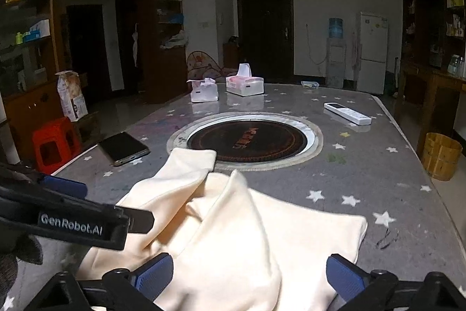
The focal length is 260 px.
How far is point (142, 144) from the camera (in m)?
0.478
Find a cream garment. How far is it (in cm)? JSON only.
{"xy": [250, 254], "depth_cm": 21.9}
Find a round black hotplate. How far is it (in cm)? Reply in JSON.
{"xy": [238, 141], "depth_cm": 50.2}
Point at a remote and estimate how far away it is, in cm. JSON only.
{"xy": [339, 109], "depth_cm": 62.5}
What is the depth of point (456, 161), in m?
1.507
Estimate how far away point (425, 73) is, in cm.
155.8
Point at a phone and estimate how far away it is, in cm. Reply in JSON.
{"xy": [122, 147], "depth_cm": 47.5}
